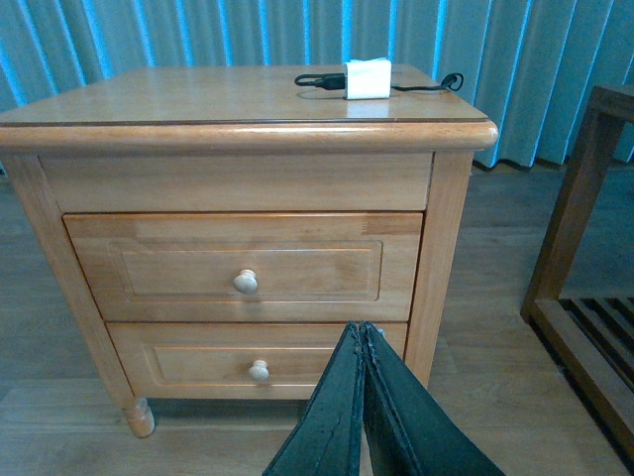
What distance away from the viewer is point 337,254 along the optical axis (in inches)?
16.44

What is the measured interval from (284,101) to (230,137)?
9.7 cm

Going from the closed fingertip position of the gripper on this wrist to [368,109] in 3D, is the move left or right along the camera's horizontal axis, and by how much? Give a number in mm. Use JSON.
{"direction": "right", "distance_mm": 39}

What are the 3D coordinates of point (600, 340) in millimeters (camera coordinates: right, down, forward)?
(520, 180, 718)

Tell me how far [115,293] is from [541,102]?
151.5 centimetres

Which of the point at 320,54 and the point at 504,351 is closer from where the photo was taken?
the point at 504,351

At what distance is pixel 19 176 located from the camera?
1.219 feet

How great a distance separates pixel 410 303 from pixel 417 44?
1173 millimetres

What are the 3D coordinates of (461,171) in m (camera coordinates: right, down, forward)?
(0.133, -0.067, 0.366)

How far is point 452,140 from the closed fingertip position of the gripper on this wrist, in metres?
0.286

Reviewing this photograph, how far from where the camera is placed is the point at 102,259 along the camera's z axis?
0.424 metres

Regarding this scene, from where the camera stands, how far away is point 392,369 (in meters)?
0.079

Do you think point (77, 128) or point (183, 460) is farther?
point (183, 460)

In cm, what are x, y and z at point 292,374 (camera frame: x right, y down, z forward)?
(-3.4, 17.5, 52.4)

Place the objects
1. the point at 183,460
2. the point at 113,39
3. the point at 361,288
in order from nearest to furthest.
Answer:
the point at 361,288, the point at 183,460, the point at 113,39

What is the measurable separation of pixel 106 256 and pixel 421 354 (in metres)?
0.389

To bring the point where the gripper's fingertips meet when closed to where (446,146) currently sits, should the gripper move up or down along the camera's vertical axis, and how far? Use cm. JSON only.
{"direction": "up", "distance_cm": 10.7}

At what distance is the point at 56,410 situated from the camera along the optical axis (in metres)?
0.666

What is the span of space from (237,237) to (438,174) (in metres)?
0.208

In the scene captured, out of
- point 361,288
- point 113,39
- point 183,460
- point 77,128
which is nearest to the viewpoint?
point 77,128

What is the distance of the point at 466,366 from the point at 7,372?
33.94 inches

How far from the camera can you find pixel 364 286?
44.0 centimetres

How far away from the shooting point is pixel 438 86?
0.435 meters

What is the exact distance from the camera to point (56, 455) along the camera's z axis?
60.0cm

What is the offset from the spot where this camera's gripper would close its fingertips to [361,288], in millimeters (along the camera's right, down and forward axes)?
(40, 28, 342)

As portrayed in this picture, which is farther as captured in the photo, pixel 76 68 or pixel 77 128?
pixel 76 68

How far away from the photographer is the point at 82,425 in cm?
64.1
